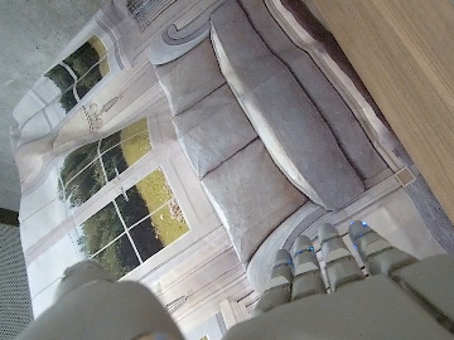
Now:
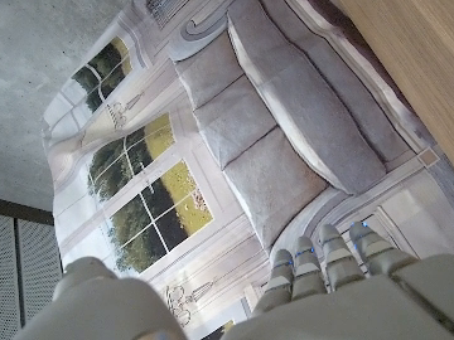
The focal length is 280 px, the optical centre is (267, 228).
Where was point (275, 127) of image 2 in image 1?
[256, 139]
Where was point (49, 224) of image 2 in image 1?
[18, 227]
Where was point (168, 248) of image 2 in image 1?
[141, 259]
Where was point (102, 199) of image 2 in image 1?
[73, 205]
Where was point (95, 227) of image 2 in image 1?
[64, 234]
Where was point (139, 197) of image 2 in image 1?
[112, 204]
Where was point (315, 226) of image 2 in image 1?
[295, 239]
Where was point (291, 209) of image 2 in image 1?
[270, 223]
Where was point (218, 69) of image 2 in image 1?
[200, 76]
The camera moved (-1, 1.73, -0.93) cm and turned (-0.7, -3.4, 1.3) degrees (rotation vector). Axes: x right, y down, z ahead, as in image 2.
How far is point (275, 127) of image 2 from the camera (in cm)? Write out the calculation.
Match in image 1: (256, 139)
Lens distortion: small, but non-square pixels can throw off triangulation
Estimated depth ≈ 56.6 cm
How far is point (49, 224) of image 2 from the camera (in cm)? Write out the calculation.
Match in image 1: (18, 227)
Lens distortion: small
Without the rotation = (18, 227) rotated by (0.7, 3.4, -1.3) degrees = (46, 229)
Shift in y = 229 - 224 = 5 px, too small to triangulate
Estimated depth ≈ 147.1 cm
